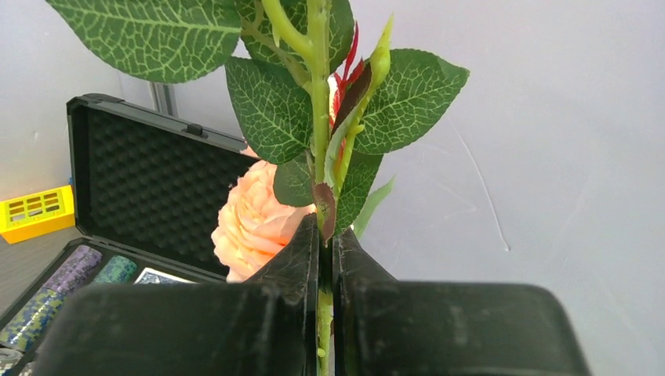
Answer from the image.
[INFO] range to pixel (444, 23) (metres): 0.26
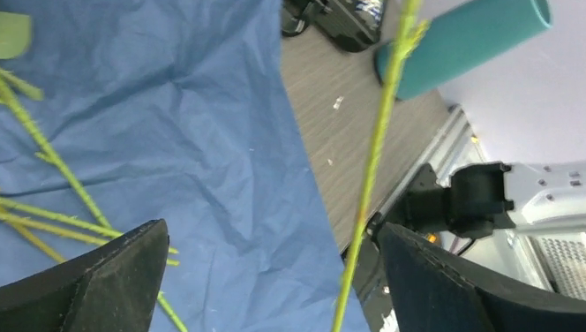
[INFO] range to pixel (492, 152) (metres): 0.79
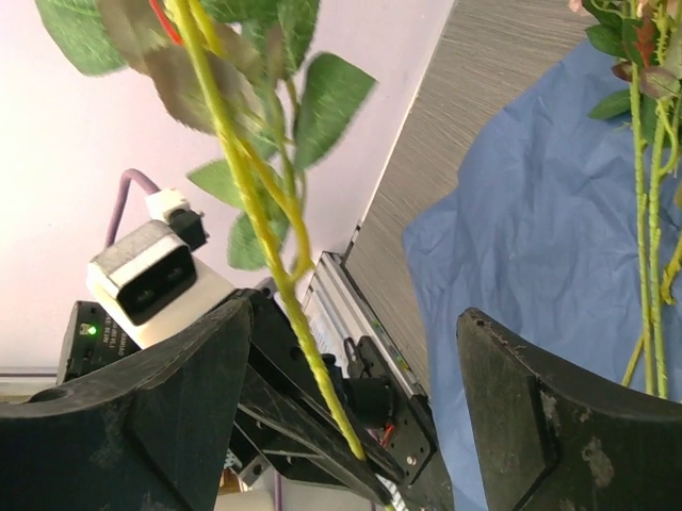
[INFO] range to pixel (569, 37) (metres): 0.42
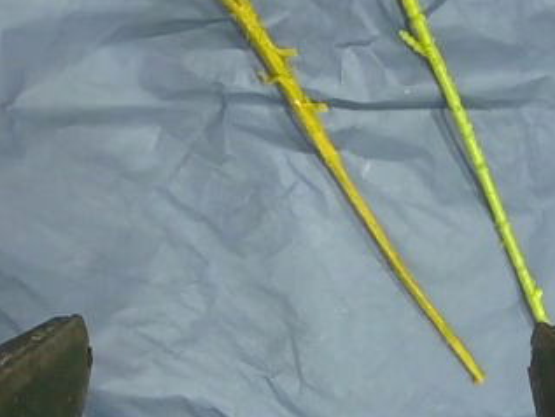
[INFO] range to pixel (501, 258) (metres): 0.32
